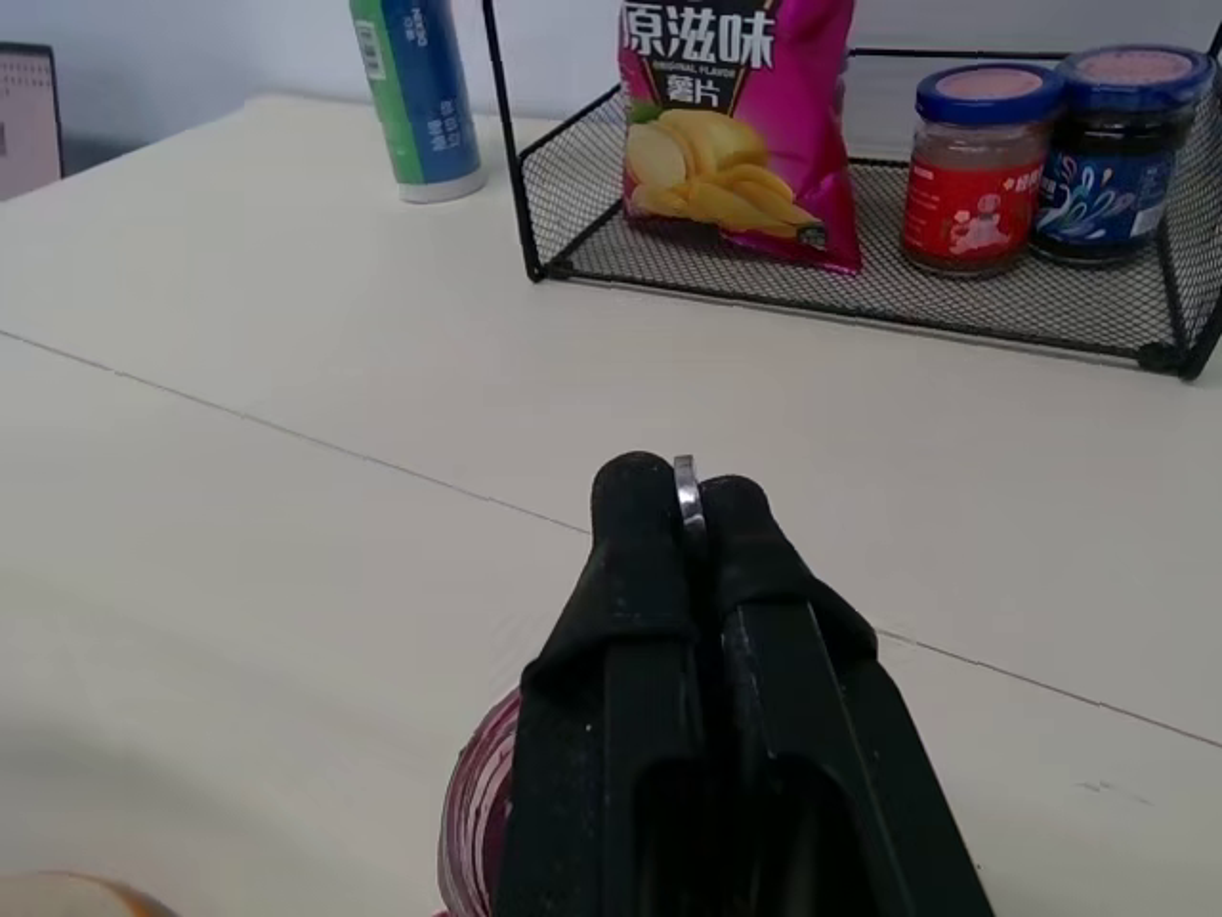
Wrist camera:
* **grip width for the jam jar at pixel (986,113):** 5 cm
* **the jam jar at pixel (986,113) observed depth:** 31 cm
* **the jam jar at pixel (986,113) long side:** 9 cm
